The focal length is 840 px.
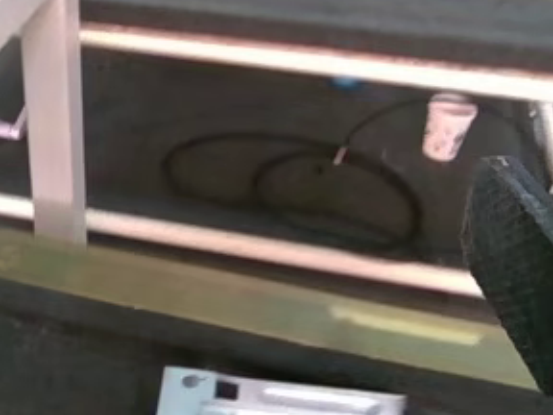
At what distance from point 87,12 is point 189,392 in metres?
0.591

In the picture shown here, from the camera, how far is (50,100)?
0.513 metres

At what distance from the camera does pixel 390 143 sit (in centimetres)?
137.3

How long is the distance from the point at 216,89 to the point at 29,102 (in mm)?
953

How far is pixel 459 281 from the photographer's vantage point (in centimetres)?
107.3

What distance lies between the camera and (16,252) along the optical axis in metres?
0.480

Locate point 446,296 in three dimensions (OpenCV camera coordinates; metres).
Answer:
(0.206, 0.109, 1.099)

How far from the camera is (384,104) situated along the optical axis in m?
1.463

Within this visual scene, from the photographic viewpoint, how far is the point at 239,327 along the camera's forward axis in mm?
460

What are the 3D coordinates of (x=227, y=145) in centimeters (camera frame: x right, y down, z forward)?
(-8.1, -10.0, 132.9)

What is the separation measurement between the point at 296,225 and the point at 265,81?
1.294ft

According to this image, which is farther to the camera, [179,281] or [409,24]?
[409,24]

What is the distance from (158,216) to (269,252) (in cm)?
18.7

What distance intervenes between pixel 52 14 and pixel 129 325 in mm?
190

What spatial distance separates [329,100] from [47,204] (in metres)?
0.953

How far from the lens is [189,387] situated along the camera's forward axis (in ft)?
1.375

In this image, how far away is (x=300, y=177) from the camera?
128.0 cm

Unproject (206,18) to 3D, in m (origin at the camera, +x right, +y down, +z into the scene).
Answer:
(-0.076, -0.202, 0.881)

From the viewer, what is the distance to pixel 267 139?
1.352 m
